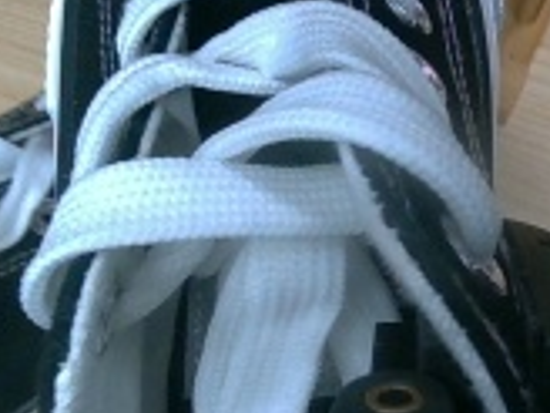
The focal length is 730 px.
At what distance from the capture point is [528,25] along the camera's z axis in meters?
0.24

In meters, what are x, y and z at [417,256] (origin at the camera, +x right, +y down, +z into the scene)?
(0.016, 0.006, 0.081)

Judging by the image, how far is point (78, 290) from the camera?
93 mm

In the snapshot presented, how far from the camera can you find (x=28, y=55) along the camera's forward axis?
0.28 meters

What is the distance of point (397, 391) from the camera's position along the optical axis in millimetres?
75

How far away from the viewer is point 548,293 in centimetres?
8.6

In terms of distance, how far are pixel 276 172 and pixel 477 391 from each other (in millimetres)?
36

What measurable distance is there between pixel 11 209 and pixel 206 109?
93 mm

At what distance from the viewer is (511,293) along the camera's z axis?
88 mm

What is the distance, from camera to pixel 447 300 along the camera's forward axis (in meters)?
0.08

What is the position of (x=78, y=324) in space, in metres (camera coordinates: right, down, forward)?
(-0.023, 0.014, 0.093)

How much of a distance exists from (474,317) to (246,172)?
0.106ft

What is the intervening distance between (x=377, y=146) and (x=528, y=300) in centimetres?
2.6

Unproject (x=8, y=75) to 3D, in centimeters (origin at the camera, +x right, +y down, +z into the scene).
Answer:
(-9.1, -4.5, 28.1)

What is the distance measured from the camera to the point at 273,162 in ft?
0.30

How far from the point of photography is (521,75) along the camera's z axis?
242 mm
